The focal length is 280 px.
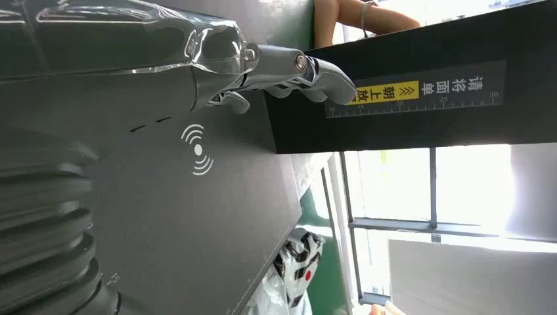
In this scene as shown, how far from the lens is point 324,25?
0.679 m

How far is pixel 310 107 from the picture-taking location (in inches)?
15.99

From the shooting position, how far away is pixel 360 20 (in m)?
0.714

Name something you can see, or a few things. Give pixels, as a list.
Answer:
- package (295, 269)
- plate (198, 230)
